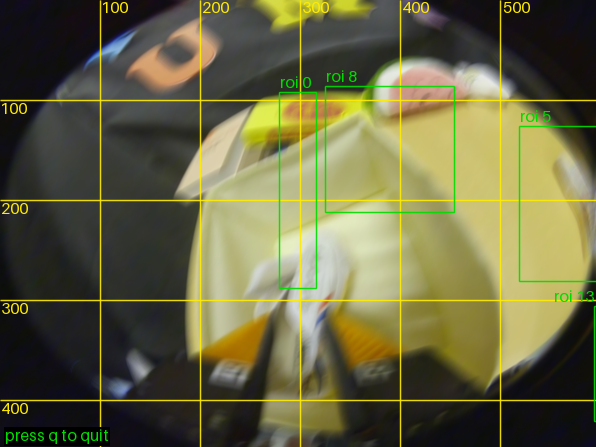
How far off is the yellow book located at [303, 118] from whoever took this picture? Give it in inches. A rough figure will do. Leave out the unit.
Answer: 14
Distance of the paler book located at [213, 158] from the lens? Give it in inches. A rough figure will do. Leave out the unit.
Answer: 15
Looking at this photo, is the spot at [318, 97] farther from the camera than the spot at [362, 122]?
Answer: Yes
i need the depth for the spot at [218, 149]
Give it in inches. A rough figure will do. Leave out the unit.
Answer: 15
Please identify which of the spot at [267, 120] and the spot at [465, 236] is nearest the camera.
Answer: spot at [465, 236]
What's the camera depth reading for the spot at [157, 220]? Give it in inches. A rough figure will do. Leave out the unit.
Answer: 27
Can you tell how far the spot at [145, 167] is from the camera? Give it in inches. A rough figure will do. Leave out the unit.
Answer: 25
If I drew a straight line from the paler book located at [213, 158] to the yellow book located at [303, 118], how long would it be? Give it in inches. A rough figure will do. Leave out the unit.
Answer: 8
